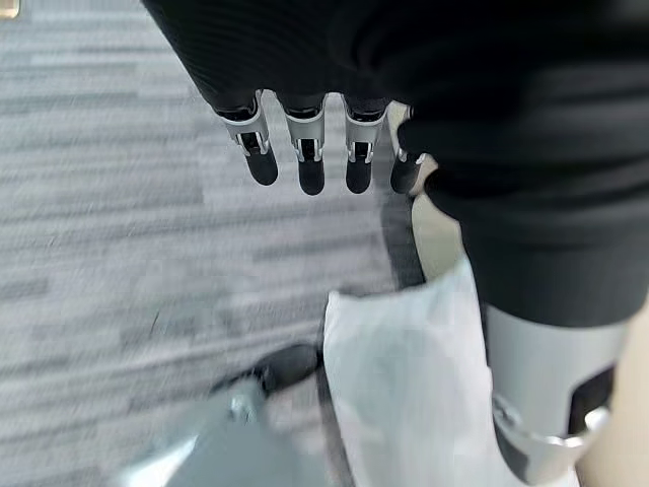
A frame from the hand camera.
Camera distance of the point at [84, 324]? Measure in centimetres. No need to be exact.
56 centimetres.
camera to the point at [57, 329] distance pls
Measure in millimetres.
550 millimetres.
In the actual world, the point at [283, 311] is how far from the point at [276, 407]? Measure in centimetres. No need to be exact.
17 centimetres.
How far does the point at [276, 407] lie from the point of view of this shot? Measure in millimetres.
563 millimetres.
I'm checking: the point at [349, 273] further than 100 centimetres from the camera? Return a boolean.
False
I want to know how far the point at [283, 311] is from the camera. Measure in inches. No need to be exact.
24 inches.
